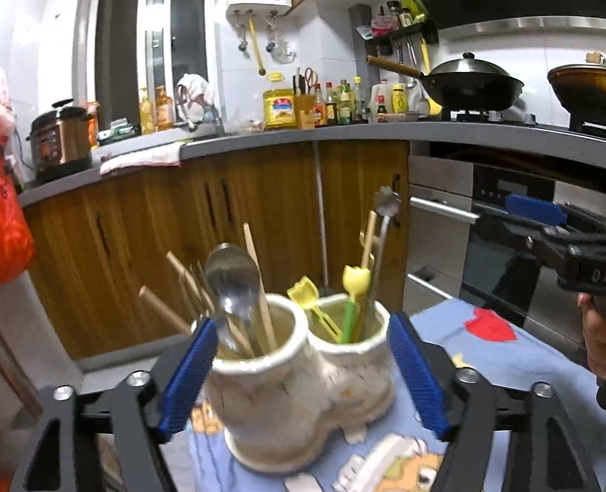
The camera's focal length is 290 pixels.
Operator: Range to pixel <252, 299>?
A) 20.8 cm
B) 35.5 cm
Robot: A) 20.8 cm
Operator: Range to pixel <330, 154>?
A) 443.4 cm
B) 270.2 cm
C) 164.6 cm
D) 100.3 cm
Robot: D) 100.3 cm
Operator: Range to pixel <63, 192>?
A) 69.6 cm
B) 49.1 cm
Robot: A) 69.6 cm
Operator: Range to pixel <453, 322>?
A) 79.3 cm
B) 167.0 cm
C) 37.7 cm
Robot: C) 37.7 cm
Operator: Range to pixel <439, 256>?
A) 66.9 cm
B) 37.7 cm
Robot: A) 66.9 cm
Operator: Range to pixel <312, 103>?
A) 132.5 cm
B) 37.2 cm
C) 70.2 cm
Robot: A) 132.5 cm
